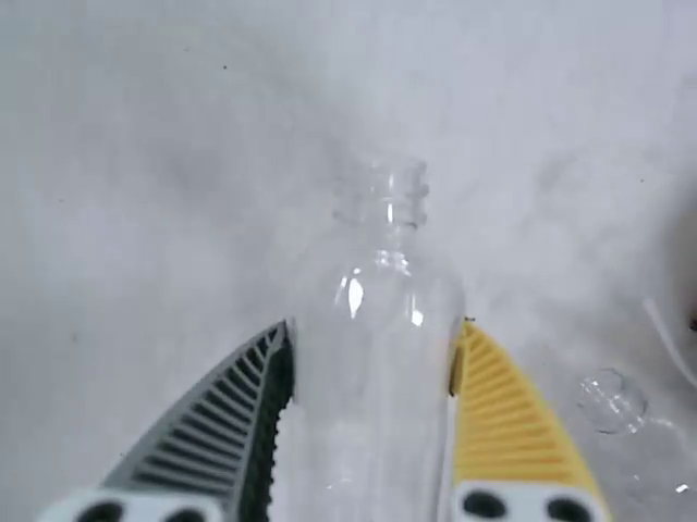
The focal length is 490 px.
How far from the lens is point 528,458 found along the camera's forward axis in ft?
0.28

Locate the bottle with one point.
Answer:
[376,272]

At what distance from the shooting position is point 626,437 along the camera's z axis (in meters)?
0.19

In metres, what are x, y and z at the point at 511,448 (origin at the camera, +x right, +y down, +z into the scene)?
(0.029, 0.034, 0.089)

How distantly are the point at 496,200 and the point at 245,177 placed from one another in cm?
8.8

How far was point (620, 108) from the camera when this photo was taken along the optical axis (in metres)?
0.17

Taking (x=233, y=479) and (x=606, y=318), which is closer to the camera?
(x=233, y=479)

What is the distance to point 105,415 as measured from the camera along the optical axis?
0.555ft

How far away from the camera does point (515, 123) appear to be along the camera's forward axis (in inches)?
6.77

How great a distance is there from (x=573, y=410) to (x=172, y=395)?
147 millimetres

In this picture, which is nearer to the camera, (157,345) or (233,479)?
(233,479)

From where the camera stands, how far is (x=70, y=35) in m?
0.16

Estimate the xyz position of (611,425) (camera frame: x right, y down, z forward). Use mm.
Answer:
(100, 62, 188)

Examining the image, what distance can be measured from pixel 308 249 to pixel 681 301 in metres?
0.14

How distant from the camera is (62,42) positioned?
15.8 centimetres

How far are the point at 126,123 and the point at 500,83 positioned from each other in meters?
0.13

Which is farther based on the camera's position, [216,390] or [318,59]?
[318,59]

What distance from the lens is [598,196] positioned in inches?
7.00
